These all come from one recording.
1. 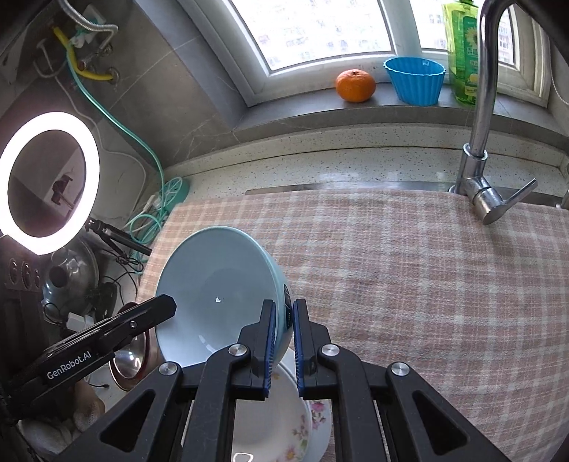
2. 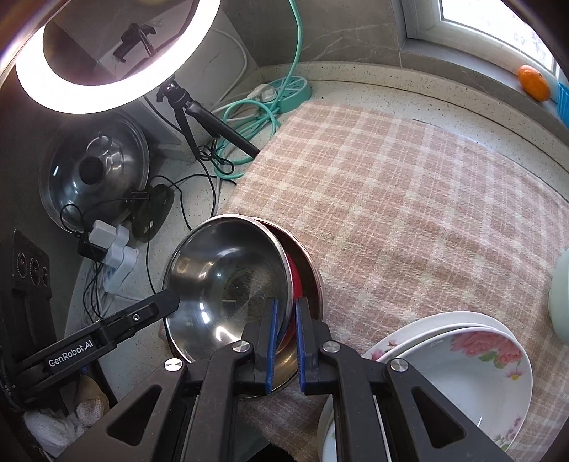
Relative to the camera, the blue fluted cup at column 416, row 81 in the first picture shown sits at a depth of 25 centimetres.
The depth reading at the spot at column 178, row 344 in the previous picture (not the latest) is 14 centimetres.
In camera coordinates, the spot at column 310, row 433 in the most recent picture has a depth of 16 centimetres.
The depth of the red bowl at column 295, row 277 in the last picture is 13 centimetres.
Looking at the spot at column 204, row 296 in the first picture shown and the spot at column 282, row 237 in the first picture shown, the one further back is the spot at column 282, row 237 in the first picture shown.
